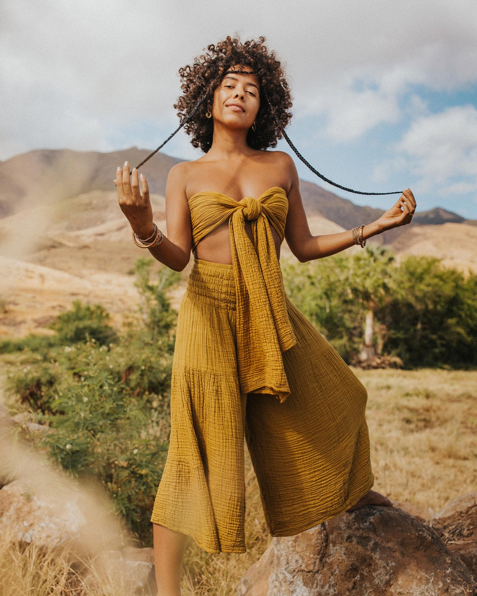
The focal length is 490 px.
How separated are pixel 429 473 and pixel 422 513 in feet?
6.00

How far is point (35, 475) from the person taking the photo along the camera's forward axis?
9.21 ft

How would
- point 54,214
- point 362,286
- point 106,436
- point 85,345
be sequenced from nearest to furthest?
point 106,436 → point 54,214 → point 85,345 → point 362,286

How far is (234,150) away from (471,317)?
18778 mm

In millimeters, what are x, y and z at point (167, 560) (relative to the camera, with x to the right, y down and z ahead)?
(-257, 949, 1771)

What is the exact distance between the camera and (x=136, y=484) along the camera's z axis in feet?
9.83

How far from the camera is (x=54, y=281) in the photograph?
21.0m

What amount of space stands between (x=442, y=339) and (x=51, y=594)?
18.0 metres

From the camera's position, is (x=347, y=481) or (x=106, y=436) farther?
(x=106, y=436)

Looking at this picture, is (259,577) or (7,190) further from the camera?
(7,190)

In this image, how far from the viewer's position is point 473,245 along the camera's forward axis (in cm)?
4941

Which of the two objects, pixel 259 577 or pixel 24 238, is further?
pixel 24 238

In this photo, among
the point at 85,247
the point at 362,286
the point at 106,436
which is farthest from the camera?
the point at 85,247

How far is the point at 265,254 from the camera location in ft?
5.92

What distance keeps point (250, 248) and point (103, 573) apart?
187cm

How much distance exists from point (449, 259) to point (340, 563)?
135ft

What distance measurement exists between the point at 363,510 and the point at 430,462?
3.45 metres

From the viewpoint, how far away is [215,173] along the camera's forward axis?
6.33ft

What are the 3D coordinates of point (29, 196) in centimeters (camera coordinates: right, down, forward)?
(-171, -83, 400)

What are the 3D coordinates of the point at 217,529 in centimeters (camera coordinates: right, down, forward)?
(-8, 81, 171)

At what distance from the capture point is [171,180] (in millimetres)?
1899

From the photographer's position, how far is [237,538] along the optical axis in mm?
1709

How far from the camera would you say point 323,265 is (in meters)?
16.7
